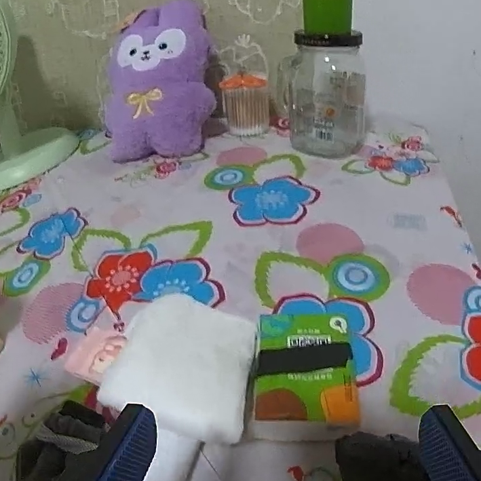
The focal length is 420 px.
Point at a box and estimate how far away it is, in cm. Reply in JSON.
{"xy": [306, 380], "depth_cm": 21.1}
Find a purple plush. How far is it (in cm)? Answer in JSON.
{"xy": [159, 104], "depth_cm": 42.5}
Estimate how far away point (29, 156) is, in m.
0.47
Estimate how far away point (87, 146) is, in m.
0.53
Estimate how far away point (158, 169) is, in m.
0.45
